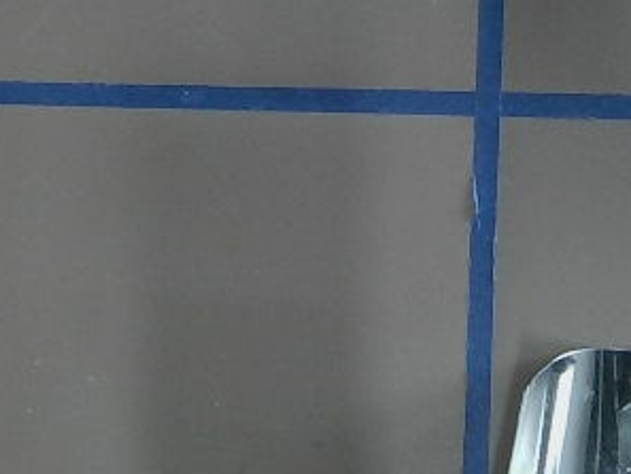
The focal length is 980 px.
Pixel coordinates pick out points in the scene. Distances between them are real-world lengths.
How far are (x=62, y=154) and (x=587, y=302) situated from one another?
0.221 m

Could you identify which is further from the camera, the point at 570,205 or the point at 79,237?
the point at 79,237

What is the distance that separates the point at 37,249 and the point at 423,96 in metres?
0.172

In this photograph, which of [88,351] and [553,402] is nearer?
[553,402]

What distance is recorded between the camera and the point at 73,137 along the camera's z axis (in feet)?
1.345

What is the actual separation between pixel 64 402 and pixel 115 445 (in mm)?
28

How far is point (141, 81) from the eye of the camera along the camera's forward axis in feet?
1.330

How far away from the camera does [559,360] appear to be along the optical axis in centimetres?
37.6

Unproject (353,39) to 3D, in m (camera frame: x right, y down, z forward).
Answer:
(0.015, -0.080, 0.393)

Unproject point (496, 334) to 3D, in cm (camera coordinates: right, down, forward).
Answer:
(7.1, 3.8, 38.8)

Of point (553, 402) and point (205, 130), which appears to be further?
point (205, 130)

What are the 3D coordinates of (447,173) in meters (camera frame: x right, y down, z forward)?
(0.052, -0.025, 0.389)

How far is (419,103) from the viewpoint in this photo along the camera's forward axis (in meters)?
0.390

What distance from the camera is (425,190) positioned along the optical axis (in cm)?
39.1

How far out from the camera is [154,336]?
0.407 m

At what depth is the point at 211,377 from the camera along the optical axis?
40.4cm

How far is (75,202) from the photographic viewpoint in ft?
1.347

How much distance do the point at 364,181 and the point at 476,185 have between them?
0.045m

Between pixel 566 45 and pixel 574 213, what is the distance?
66mm

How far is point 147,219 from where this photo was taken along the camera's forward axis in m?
0.406

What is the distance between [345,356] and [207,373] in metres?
0.057
